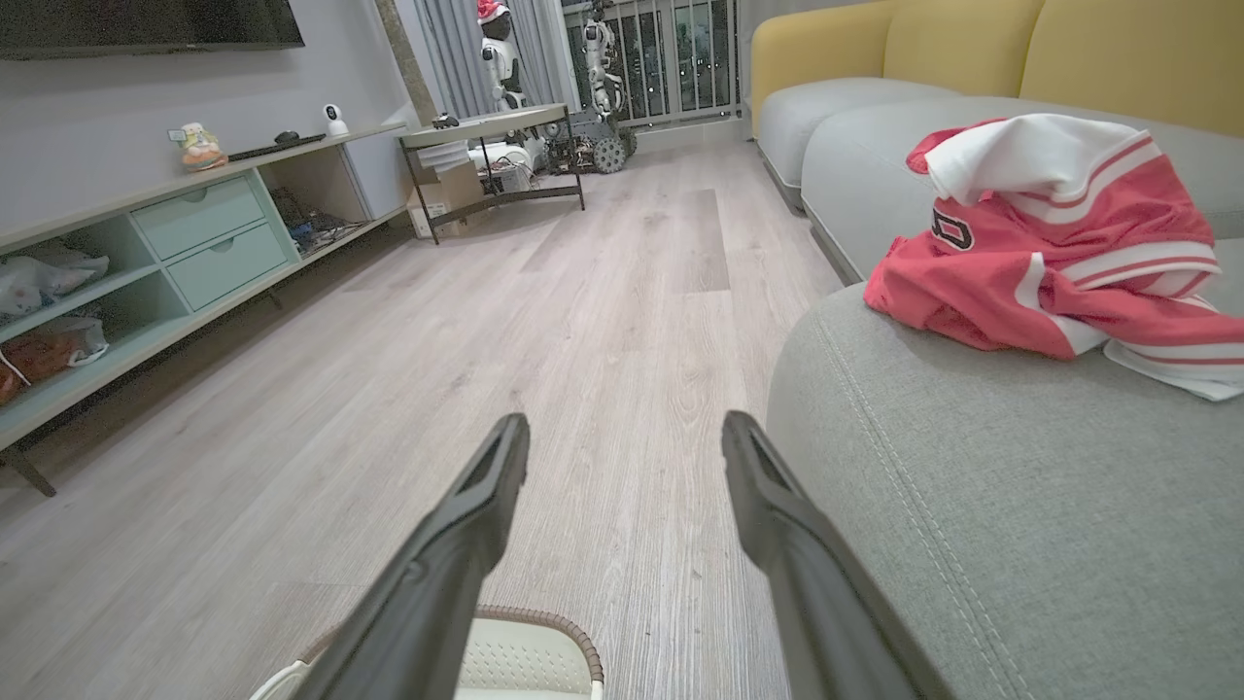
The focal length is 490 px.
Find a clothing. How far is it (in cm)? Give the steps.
Pixel: (1060, 263)
Endpoints: (1051, 355), (1102, 121)
Span in pixels = √((1102 − 1051)² + (355 − 121)²) = 239 px
True span ≈ 14.7 cm
Distance from the camera = focal length × true span ÷ span in pixels = 490 × 14.7 ÷ 239 = 30.1 cm
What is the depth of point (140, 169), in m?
1.55
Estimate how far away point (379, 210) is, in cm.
217.2
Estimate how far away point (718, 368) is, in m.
1.04
